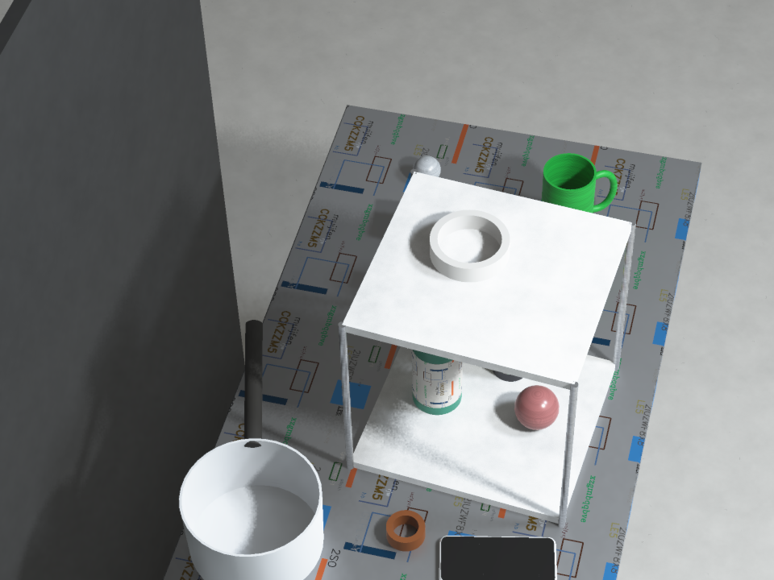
Q: What is the distance between the camera and the pot at (253, 498)?
A: Its depth is about 234 cm.
Q: What distance is the ball at (427, 166) from the camera at?
A: Approximately 267 cm.
Q: For the log: distance between the ball at (427, 166) and the point at (466, 553)?
A: I'd say 63 cm.
Q: What's the depth of the point at (31, 452) in this frame?
A: Maybe 238 cm.
